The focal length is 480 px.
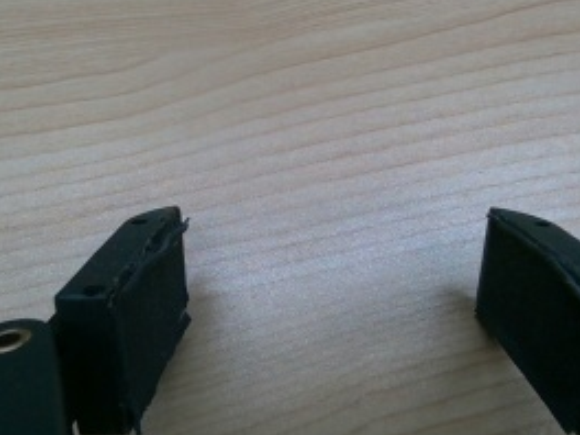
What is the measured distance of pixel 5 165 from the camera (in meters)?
0.127

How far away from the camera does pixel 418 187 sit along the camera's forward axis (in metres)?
0.124

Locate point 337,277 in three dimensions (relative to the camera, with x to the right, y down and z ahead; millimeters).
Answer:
(11, 14, 112)

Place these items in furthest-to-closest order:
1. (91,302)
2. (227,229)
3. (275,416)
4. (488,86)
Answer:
(488,86)
(227,229)
(275,416)
(91,302)

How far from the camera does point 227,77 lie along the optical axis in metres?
0.142

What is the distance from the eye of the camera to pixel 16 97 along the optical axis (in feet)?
0.453

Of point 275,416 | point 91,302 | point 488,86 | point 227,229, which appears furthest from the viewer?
point 488,86

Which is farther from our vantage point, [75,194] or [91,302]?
[75,194]

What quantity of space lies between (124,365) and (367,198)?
0.248 ft

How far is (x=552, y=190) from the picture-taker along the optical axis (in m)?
0.124

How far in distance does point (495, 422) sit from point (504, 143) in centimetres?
7.3

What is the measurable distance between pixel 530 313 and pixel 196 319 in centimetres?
6.8

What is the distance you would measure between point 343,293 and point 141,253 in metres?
0.052

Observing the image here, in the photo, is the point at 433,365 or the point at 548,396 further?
the point at 433,365

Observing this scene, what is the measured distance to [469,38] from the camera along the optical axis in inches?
5.94

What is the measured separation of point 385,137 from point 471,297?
4.8cm

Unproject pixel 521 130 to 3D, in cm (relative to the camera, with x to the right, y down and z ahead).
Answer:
(6.5, -2.4, 13.3)

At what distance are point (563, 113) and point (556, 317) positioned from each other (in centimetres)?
9.0

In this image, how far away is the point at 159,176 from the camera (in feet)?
0.410

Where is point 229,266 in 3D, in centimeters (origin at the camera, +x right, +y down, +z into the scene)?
(-1.4, 1.2, 11.3)

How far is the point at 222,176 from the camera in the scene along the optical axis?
125 mm

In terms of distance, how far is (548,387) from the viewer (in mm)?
72
